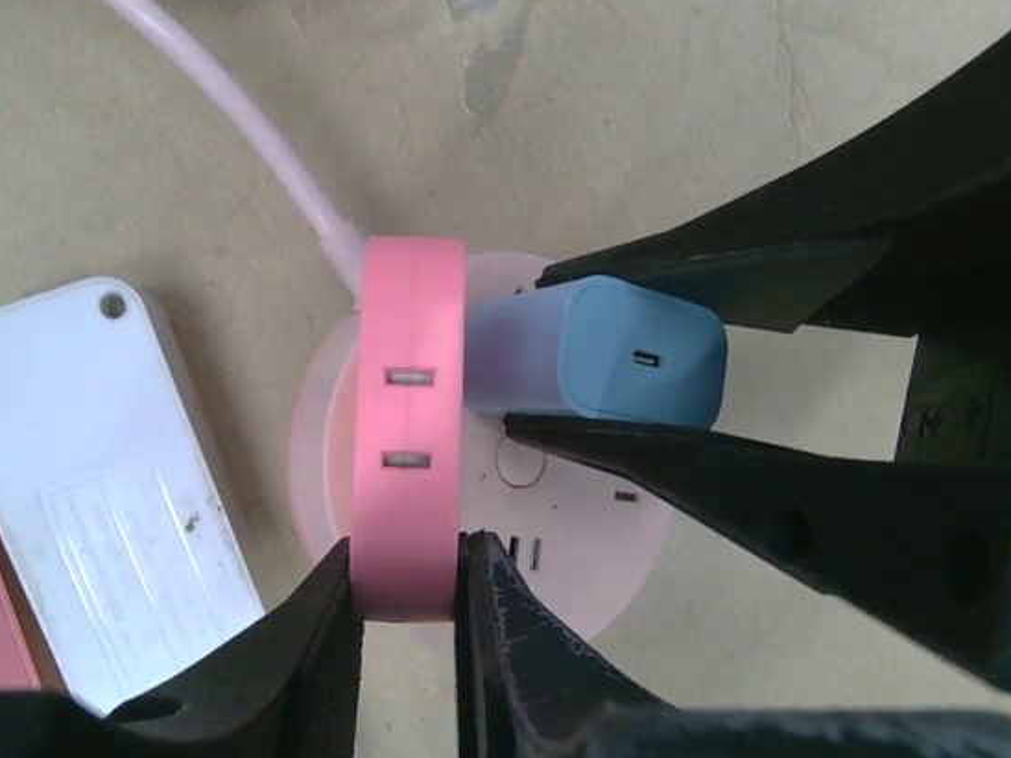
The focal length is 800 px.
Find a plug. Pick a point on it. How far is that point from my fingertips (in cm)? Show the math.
Where the fingertips would meet: at (423, 545), depth: about 14.8 cm
Plug: at (593, 347), depth: about 15.2 cm
Forward = object depth - fingertip depth = 15.2 - 14.8 = 0.4 cm
Right of the fingertips: about 3.2 cm
Down from the fingertips: about -3.7 cm
Straight-line distance = sqrt(forward^2 + right^2 + down^2) = sqrt(0.4^2 + 3.2^2 + (-3.7)^2) = 4.9 cm
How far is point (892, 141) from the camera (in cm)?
11.0
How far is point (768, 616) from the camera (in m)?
0.26
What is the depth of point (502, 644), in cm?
9.8
